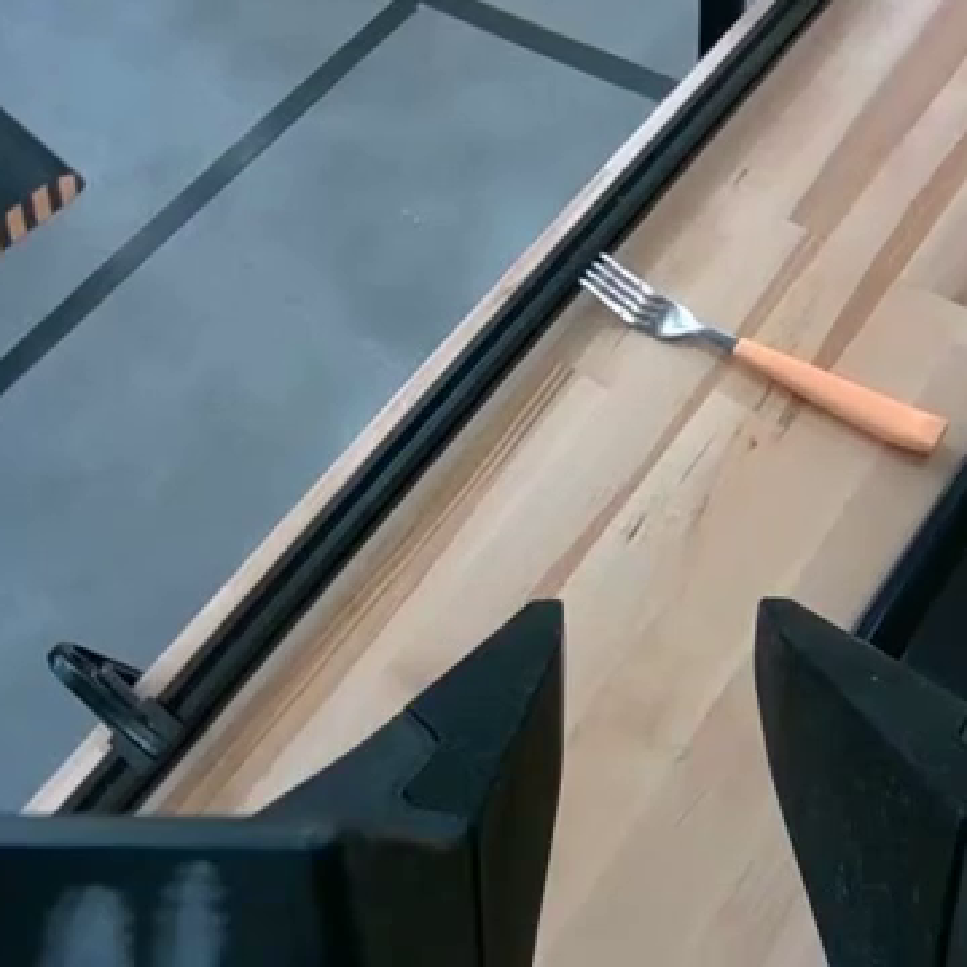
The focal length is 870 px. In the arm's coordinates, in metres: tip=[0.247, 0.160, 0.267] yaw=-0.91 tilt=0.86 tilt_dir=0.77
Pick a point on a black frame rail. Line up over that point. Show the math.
Black frame rail: at (361, 503)
Where the gripper would land: (713, 871)
Offset right in the picture ≈ -0.162 m
Offset up in the picture ≈ 0.169 m
Picture right, in the arm's axes = (cos(yaw), sin(yaw)) = (cos(-0.91), sin(-0.91)) = (0.614, -0.790)
Picture up, in the arm's axes = (-sin(yaw), cos(yaw)) = (0.790, 0.614)
Move = offset right × picture right + offset up × picture up = -0.162 × (0.614, -0.790) + 0.169 × (0.790, 0.614) = (0.034, 0.232) m
Goal = tip + move = (0.247, 0.160) + (0.034, 0.232) = (0.281, 0.392) m
Distance to move = √(0.034² + 0.232²) = 0.234 m
Lined up before the move (within 0.02 m)? 0.234 ≥ 0.02, so no
